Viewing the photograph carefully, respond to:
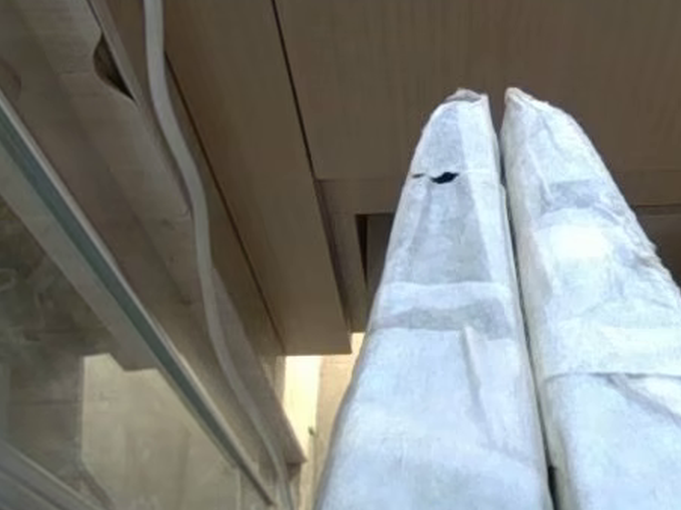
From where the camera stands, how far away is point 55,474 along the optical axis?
43.7cm

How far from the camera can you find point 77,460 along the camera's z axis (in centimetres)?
46.6

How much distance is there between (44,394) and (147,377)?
155 millimetres

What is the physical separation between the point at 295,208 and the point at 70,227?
0.654 ft

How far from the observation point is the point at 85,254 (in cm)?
48.7

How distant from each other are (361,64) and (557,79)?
0.103 metres

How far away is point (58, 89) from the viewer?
0.429m

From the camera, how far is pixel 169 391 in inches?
25.44

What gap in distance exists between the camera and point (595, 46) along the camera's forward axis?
48.1 centimetres

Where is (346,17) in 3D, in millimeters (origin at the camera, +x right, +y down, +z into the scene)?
(4, -113, 466)

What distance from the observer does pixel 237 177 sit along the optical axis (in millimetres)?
602

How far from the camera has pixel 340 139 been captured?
1.846 ft

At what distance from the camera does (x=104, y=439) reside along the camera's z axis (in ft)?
1.677

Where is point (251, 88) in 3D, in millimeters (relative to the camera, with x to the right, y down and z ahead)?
(-46, -88, 519)

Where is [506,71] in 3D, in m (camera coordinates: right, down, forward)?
(0.087, -0.094, 0.500)

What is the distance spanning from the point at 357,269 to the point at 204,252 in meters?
0.186
